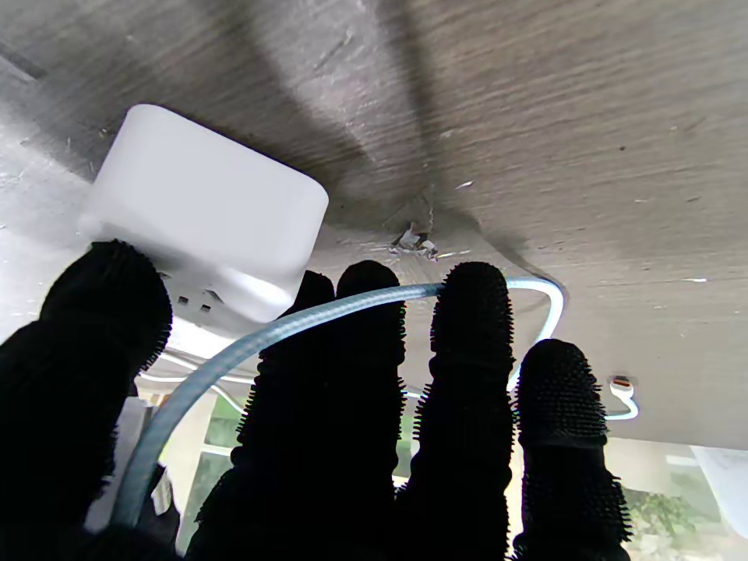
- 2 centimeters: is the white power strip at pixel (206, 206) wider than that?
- yes
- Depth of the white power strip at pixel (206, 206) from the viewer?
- 0.088 meters
